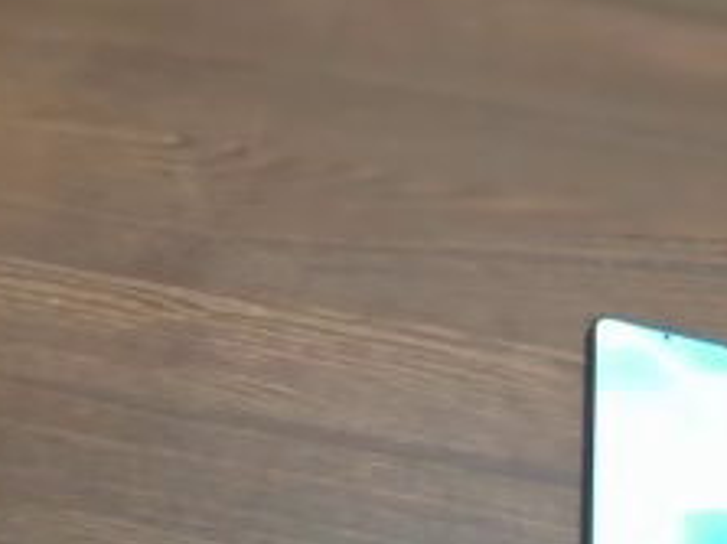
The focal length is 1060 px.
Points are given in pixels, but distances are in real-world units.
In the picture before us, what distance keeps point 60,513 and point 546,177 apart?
0.354m

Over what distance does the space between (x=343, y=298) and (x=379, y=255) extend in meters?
0.039

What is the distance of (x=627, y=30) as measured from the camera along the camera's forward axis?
0.793 metres

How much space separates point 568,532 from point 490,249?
17.5 centimetres

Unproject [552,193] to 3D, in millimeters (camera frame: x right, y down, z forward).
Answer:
(110, -47, 637)

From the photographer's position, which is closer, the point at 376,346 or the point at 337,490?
the point at 337,490

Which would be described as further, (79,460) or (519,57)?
(519,57)

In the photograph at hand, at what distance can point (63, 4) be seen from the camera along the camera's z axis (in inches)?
27.41

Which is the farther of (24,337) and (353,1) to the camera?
(353,1)

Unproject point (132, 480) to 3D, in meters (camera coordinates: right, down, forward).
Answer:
(-0.099, 0.088, 0.451)

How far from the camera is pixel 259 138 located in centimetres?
62.9

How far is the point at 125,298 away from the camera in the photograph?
52.2cm

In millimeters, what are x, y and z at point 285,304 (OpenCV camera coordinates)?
(-41, 16, 537)

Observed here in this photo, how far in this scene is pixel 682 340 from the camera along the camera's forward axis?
21.88 inches

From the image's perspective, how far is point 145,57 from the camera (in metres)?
0.668

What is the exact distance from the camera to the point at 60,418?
1.527 feet

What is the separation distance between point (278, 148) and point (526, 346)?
0.189m

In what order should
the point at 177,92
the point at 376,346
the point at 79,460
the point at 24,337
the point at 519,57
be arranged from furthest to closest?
the point at 519,57 → the point at 177,92 → the point at 376,346 → the point at 24,337 → the point at 79,460

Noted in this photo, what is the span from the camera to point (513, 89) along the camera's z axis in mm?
711

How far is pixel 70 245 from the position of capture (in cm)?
54.1

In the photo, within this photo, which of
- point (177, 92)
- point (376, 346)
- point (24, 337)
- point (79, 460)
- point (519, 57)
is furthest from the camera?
point (519, 57)

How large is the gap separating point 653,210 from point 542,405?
7.10 inches

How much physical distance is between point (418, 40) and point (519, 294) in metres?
0.242
